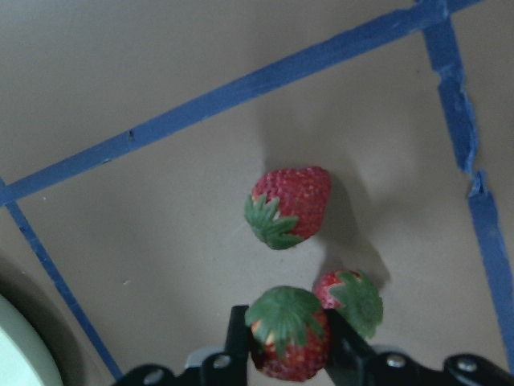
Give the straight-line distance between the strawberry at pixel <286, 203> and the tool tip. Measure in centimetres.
6 centimetres
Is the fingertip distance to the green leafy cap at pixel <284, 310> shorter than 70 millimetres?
yes
